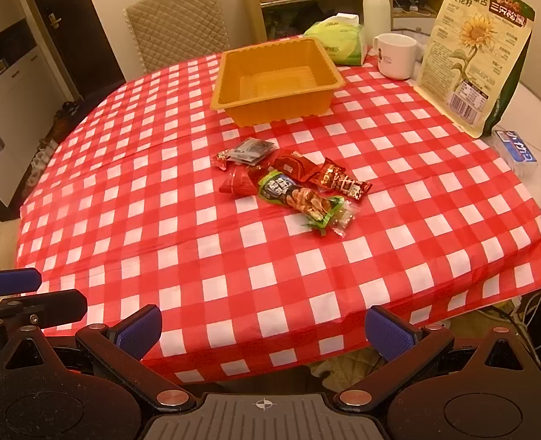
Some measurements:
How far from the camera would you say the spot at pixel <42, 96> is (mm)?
It's roughly 2241 mm from the lens.
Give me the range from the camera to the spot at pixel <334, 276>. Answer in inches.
Its depth is about 12.7 in.
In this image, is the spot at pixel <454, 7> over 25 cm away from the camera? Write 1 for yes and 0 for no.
1
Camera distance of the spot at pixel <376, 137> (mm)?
Maybe 461 mm.
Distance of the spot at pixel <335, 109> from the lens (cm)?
The camera is 52.0 cm from the spot at pixel <335, 109>.
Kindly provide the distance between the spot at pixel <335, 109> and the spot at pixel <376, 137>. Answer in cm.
Around 10.2 cm.
